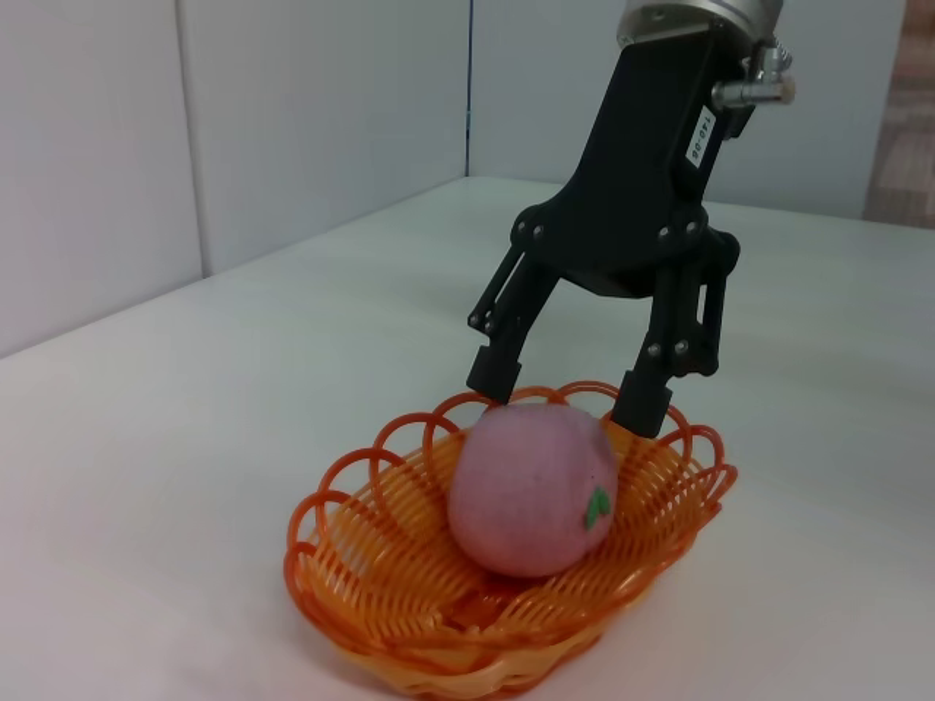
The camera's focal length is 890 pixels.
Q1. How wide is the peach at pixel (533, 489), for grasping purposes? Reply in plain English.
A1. The estimated width of the peach at pixel (533, 489) is 59 millimeters.

